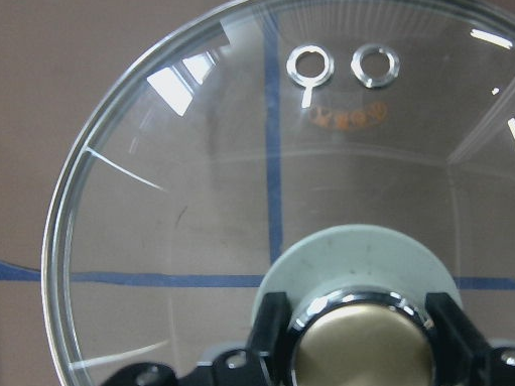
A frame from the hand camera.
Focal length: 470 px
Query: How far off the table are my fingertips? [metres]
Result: The drop is 0.187m.
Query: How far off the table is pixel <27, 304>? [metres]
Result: Its height is 0.000m.
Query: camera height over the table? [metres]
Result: The camera is at 0.333m.
